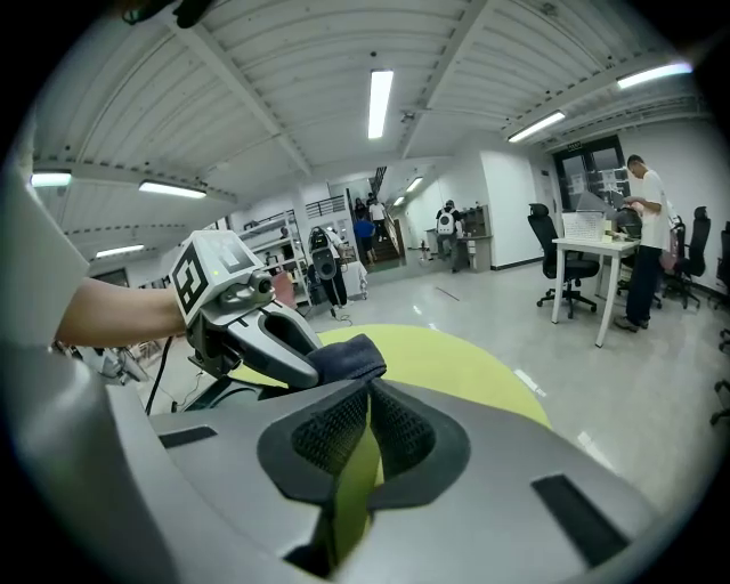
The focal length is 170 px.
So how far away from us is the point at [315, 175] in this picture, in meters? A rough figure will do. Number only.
3.26

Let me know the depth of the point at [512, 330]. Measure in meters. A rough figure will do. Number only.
1.32

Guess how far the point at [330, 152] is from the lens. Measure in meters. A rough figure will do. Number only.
2.79

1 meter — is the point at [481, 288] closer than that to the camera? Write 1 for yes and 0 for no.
0

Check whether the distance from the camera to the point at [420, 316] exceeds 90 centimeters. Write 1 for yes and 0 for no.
1

